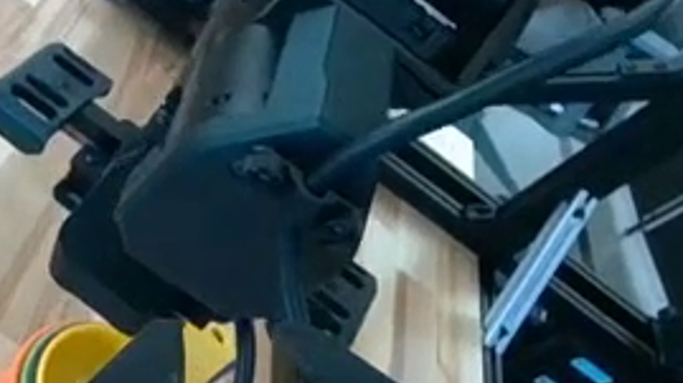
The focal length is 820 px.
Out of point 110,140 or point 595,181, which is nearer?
point 110,140

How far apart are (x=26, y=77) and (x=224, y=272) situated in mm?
155

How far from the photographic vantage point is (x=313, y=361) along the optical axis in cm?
9.3

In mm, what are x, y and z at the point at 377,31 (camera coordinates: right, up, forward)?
(9, 45, 240)

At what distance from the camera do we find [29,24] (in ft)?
1.832

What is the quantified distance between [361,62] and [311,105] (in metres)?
0.029

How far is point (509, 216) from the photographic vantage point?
2.552 feet

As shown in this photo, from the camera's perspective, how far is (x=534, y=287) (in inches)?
29.46

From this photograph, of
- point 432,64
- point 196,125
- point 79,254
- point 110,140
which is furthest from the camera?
point 110,140

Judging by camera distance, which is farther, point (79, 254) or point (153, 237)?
point (79, 254)

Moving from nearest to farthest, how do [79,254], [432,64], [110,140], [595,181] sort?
[432,64], [79,254], [110,140], [595,181]

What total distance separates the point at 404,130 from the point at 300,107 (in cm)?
2.6

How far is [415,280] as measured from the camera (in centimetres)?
70.9

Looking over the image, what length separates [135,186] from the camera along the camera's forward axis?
219 mm

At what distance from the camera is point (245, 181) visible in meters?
0.207

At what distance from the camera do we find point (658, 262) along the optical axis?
12.097 ft

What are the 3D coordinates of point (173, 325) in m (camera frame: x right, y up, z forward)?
(-0.022, -0.017, 0.104)

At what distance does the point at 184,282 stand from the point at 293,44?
0.073m

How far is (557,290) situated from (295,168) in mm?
662

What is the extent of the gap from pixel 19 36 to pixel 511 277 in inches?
18.12

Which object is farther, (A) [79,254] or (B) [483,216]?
(B) [483,216]

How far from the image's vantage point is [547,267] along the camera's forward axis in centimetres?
75.0

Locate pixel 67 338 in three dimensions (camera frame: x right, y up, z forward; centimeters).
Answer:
(-12.3, -6.6, 35.4)
